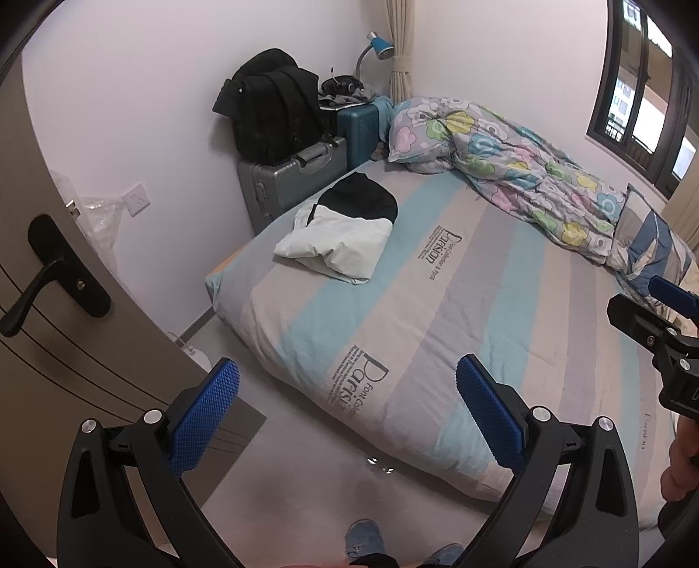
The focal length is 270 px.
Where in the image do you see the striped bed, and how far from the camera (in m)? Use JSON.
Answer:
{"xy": [459, 315], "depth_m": 0.665}

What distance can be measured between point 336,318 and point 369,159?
0.952m

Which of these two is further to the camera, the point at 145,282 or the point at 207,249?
the point at 207,249

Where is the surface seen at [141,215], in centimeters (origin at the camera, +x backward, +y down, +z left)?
(-72.5, -25.2, 72.3)

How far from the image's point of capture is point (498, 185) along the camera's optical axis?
976mm

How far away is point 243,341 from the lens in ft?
2.403

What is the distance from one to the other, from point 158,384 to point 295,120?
941mm

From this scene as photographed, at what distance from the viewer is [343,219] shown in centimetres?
76.6

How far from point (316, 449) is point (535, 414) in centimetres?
103.1

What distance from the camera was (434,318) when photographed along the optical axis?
65.7cm

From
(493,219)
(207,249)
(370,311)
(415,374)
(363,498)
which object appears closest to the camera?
(415,374)

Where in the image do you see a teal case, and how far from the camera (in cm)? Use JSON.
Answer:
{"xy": [361, 122], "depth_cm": 107.6}

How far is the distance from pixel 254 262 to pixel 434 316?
520mm

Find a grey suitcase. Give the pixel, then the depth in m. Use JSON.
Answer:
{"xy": [293, 184], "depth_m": 0.969}

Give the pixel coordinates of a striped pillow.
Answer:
[651,254]

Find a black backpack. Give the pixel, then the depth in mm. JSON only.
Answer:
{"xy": [271, 118], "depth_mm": 801}

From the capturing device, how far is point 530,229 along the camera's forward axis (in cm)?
93.1

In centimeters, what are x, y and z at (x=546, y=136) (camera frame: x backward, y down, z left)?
(-88.1, -73.4, -98.0)

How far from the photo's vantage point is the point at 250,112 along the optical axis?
2.464ft

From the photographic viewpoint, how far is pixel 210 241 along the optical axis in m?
1.072

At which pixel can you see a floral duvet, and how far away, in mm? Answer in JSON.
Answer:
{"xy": [516, 162], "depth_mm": 867}

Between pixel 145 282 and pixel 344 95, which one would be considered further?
pixel 344 95

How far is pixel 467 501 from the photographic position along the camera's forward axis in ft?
2.298
